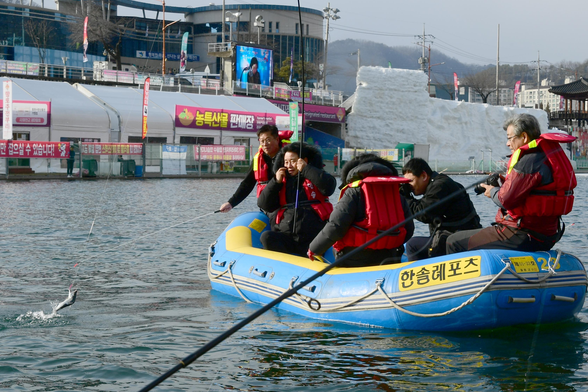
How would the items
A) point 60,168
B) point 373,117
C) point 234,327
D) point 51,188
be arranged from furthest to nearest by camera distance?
1. point 373,117
2. point 60,168
3. point 51,188
4. point 234,327

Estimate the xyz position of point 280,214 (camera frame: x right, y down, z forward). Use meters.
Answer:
(-0.15, 0.20, 7.09)

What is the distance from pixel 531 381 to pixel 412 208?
7.57 feet

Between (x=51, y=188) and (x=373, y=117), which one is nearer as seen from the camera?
(x=51, y=188)

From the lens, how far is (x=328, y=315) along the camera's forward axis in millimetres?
5838

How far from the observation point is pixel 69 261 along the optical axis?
893 cm

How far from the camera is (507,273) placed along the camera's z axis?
5002 millimetres

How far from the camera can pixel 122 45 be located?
72.3 m

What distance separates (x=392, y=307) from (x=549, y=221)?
1.43 metres

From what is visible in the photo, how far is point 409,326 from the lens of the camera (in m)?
5.43

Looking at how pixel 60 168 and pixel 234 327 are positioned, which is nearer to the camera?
pixel 234 327

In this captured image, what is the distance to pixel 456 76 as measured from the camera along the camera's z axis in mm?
58066

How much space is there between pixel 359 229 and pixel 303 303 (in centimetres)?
98

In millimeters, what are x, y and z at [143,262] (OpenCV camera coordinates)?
(-2058, 917, 8953)

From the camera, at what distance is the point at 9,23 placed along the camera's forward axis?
55025 mm

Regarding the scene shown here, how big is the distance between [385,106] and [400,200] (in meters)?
43.5

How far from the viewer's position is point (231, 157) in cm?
3131

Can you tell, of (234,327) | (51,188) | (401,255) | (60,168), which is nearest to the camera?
(234,327)

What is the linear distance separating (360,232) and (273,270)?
1192 mm

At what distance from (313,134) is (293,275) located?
39473 millimetres

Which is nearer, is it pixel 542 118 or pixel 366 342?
pixel 366 342

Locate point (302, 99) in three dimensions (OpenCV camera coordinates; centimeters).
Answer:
(8, -88, 592)

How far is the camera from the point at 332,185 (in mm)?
6520
